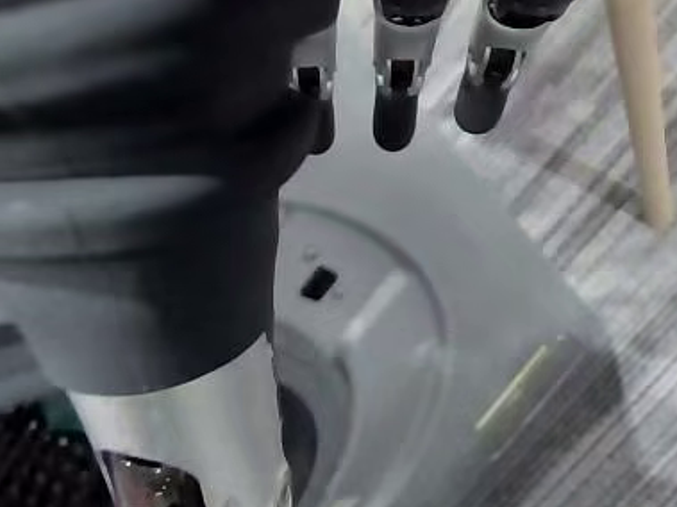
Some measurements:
depth from camera for point 556,93
In cm, please. Tell me briefly.
69.0 cm.
distance point 556,93 and point 177,150
In cm, please. Tell me briefly.
Roughly 72.9 cm.
Please report the distance between the lens and point 474,254. In cm, please. Tell me briefly.
Around 29.5 cm.
Give me the depth of point 606,363. In cm, please. Tell me briefly.
Roughly 57.2 cm.
I need to know which of point 401,397 and point 277,441 is farther from the camera. Answer in a sentence.
Point 401,397 is the more distant one.
